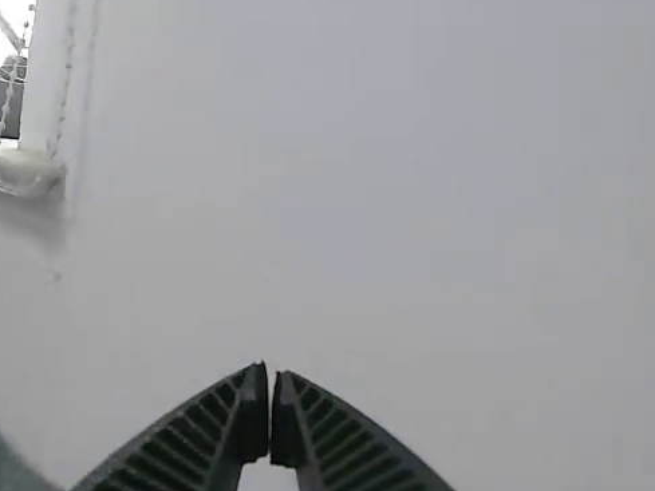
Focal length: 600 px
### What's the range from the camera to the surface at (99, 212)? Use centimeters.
Around 45.4 cm

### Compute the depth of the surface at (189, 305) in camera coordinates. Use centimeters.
Around 42.2 cm

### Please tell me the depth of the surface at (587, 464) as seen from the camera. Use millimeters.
Around 306 mm

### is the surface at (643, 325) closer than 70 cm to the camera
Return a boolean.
True

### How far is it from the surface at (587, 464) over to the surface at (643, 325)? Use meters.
Around 0.078 m

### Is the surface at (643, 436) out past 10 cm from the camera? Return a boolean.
True

